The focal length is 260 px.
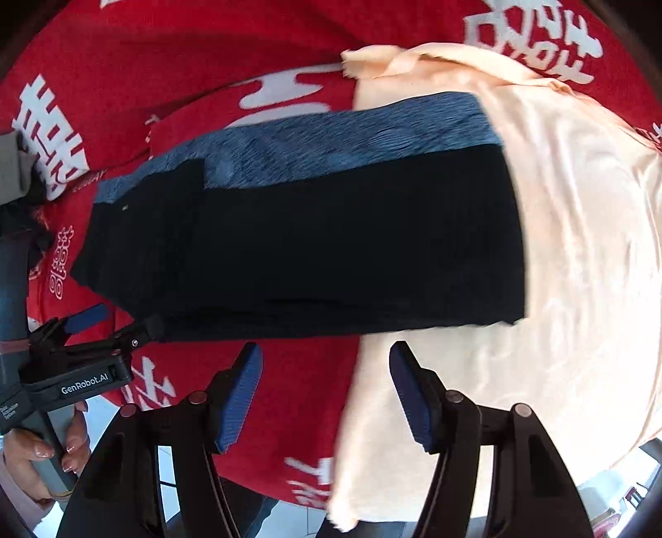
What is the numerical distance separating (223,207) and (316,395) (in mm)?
157

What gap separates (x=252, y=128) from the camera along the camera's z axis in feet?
0.594

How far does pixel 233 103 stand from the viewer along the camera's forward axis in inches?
9.29

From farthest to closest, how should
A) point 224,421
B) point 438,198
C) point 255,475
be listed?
point 255,475 > point 438,198 > point 224,421

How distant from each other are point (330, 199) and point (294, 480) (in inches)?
9.17

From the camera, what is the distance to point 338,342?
181 mm

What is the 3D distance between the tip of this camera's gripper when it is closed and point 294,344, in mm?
64

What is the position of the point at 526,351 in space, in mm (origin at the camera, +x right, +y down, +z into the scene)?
(159, 55, 151)

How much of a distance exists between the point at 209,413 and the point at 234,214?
0.136m

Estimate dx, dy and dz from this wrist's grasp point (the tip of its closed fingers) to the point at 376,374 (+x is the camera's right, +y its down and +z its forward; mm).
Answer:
(36, 31, 47)

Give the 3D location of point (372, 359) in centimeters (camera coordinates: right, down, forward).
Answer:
(3.3, 5.6, 17.7)

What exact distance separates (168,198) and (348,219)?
6.67 inches

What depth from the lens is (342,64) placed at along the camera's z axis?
0.674 ft

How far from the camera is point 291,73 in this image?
0.218 m

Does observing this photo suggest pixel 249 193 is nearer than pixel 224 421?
No

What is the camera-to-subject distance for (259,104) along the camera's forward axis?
225 mm

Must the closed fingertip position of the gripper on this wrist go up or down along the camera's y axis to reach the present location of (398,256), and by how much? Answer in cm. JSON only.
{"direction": "up", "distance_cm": 5.0}

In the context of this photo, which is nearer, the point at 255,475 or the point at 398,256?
the point at 398,256

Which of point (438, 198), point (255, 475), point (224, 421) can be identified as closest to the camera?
point (224, 421)

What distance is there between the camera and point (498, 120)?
0.158 metres

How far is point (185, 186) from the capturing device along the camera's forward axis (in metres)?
0.190

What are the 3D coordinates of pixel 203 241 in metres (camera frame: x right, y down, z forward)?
(-0.089, -0.030, 0.170)

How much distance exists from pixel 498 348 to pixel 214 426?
191mm

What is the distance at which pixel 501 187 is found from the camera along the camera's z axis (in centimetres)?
12.9

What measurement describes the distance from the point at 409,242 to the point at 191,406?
0.130 metres

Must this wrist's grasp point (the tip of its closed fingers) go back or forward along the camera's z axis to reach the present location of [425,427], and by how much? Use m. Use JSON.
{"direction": "back", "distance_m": 0.062}
